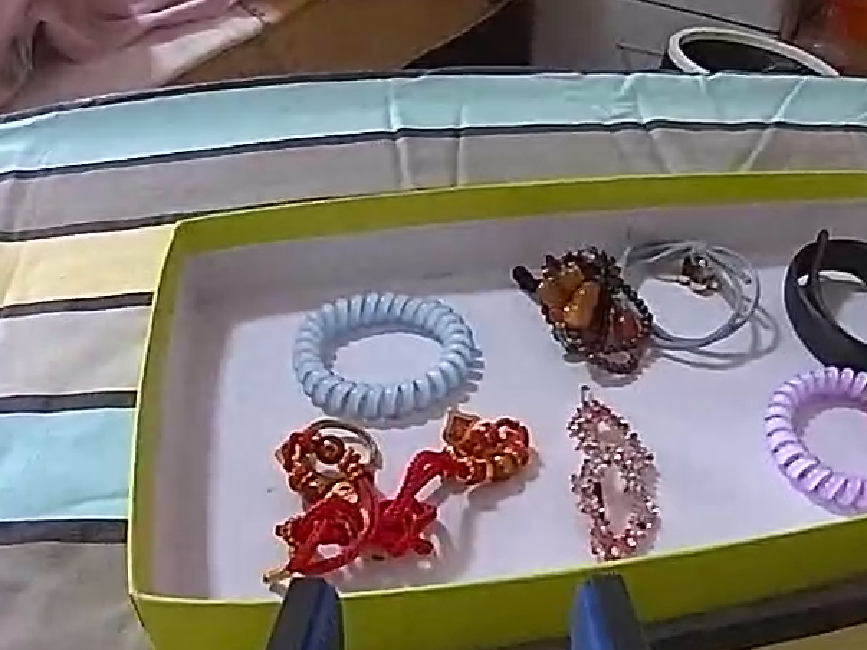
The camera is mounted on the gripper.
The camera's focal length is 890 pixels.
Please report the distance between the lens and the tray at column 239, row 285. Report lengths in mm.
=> 291
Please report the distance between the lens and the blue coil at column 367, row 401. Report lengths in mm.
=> 251
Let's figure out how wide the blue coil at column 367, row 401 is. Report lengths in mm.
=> 55
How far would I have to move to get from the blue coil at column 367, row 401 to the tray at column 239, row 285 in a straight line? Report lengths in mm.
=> 73
